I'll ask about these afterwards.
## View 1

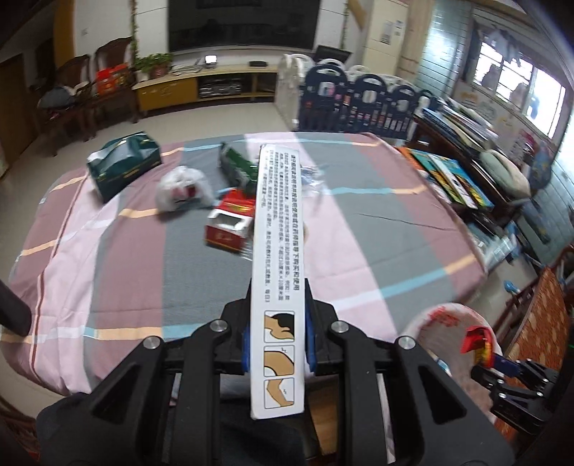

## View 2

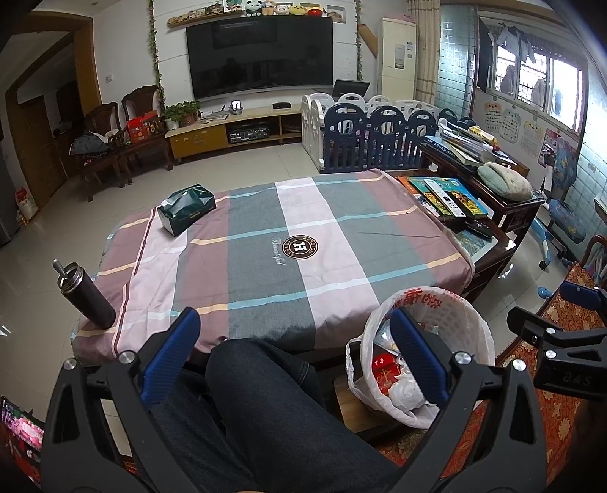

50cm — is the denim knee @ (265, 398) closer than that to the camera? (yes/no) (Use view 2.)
Yes.
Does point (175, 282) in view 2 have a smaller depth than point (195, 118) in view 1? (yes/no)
Yes.
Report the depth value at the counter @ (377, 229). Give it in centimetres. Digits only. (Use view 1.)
34.6
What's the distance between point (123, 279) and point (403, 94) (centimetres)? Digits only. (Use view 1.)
206.0
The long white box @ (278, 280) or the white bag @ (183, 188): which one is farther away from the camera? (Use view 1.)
white bag
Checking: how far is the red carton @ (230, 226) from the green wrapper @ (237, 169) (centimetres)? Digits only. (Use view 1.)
10.7
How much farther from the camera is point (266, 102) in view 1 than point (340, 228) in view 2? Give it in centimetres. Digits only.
150.8
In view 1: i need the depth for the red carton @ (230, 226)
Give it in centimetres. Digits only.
28.8
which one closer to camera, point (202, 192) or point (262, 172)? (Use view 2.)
point (202, 192)
